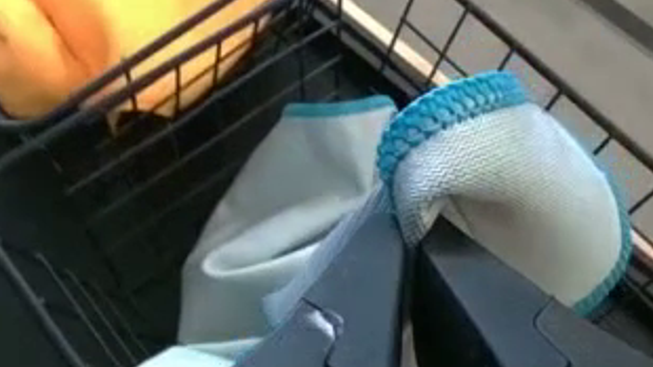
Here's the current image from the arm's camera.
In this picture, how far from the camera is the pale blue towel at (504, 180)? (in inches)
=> 4.0
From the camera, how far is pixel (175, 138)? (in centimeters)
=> 40.3
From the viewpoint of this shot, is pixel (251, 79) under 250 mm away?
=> no
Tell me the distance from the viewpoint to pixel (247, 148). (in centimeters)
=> 40.4
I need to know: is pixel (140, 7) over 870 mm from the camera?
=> no
